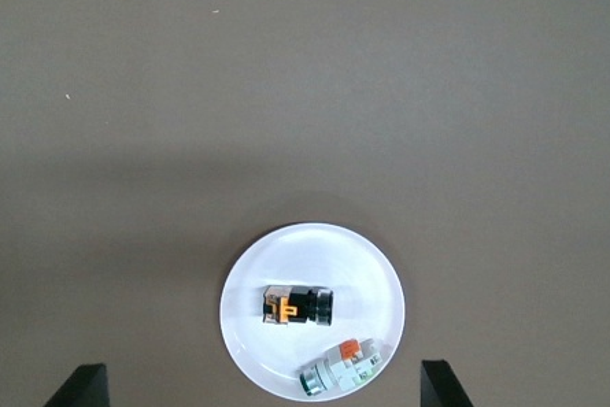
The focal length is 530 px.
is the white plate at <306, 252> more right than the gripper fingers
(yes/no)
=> yes
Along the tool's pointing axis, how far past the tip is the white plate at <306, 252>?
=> 367 mm
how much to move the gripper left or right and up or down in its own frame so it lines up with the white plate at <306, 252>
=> right: 21 mm, down: 57 mm
